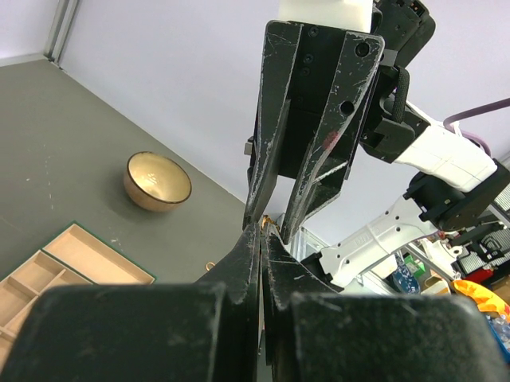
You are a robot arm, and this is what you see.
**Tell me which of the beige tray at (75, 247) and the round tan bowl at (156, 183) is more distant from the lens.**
The round tan bowl.

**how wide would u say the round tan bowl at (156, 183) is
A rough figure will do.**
About 0.13 m.

